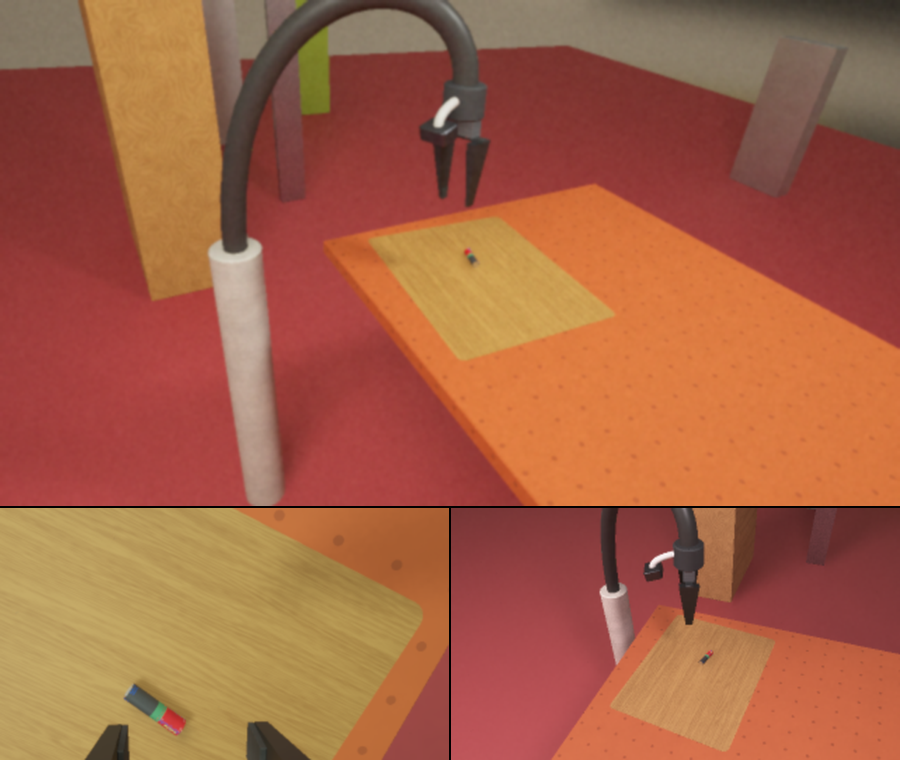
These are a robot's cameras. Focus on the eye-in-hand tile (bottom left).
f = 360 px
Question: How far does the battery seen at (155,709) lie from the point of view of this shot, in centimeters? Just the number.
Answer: 26

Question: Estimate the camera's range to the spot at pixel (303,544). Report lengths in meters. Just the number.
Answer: 0.27

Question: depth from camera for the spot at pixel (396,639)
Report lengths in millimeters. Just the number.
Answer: 292

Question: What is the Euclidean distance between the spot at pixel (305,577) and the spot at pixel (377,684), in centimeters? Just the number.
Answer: 10

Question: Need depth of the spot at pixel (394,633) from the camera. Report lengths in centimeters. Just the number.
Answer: 29

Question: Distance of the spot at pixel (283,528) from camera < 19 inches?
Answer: Yes.

